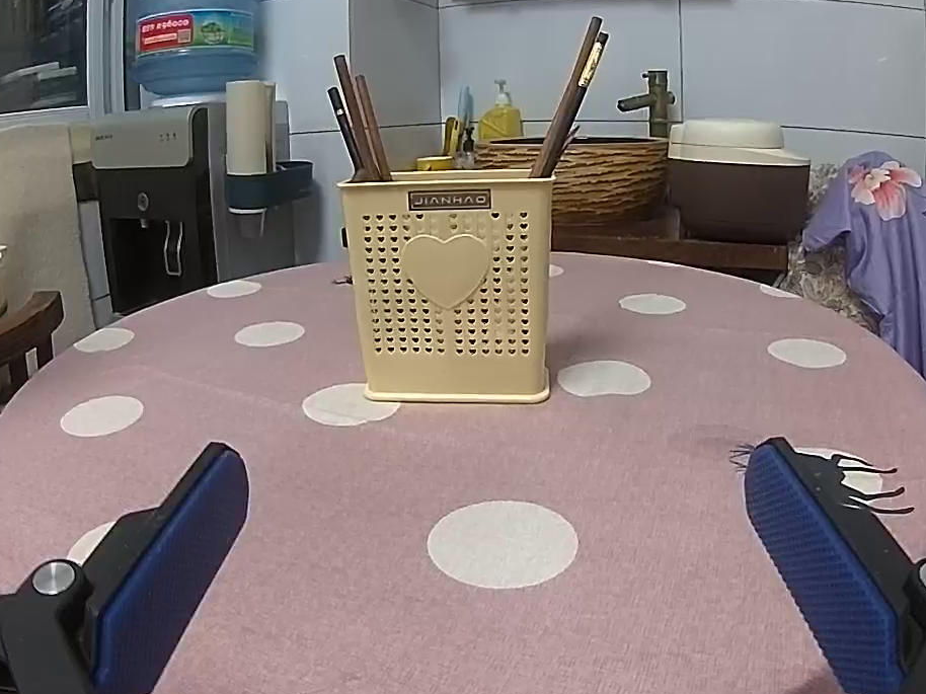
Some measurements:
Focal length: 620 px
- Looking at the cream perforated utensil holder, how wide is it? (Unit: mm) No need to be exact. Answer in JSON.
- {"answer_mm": 130}
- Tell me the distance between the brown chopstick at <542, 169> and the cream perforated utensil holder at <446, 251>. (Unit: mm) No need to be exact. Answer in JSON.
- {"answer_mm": 84}
